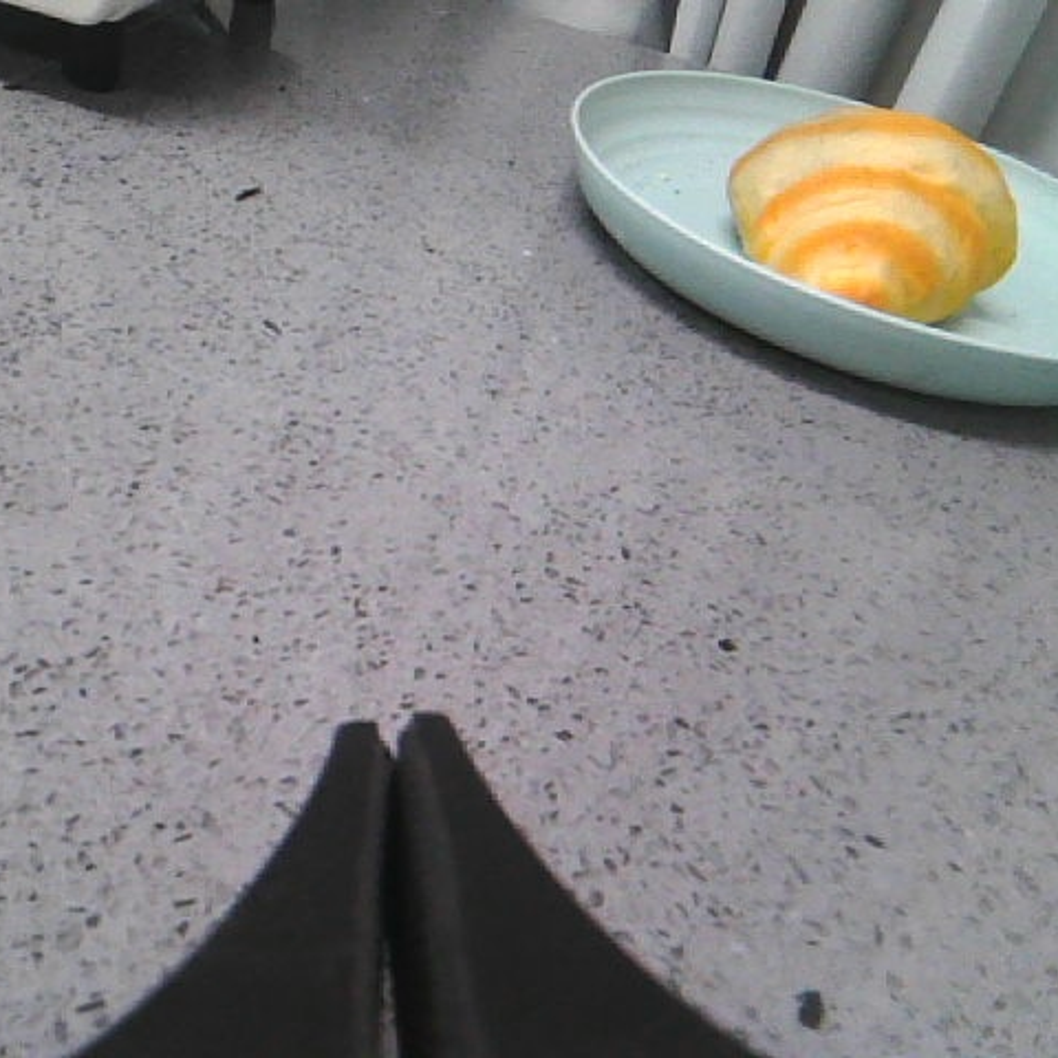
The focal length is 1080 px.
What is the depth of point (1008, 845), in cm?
18.2
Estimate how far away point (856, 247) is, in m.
0.297
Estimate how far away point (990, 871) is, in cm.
17.7
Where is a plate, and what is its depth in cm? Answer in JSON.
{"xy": [686, 188], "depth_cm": 39.3}
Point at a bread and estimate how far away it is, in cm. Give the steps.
Location: (878, 214)
Edges: (740, 160), (1016, 252)
Apparent size = sqrt((1016 - 740)**2 + (252 - 160)**2) = 291 px
True size ~ 8.6 cm
Distance from the camera = focal length * true size / apparent size = 1080 * 8.6 / 291 = 31.9 cm
